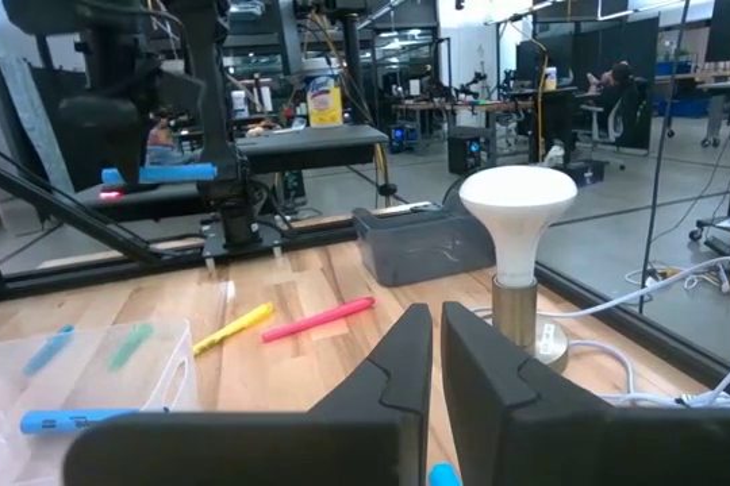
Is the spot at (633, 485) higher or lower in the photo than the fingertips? lower
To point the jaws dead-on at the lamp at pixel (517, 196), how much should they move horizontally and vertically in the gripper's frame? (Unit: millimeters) 83 millimeters to the right, 27 millimeters down
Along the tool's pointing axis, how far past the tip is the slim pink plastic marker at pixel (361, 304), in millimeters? 372 millimeters
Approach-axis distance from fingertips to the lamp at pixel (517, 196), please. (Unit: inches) 9.1 inches
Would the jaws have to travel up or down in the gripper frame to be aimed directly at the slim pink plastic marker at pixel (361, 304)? down
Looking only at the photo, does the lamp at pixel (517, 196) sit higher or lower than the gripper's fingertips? higher
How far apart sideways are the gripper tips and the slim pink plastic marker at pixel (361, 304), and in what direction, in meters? 0.051 meters to the left
